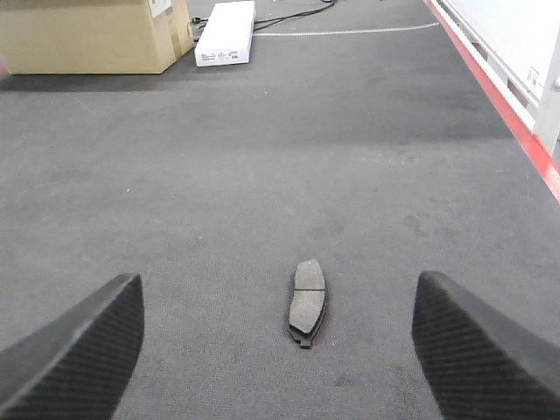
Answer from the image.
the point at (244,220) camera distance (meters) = 0.594
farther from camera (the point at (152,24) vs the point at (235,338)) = point at (152,24)
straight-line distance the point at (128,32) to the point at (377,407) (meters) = 1.027
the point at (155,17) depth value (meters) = 1.082
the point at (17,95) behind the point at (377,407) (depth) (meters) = 0.712
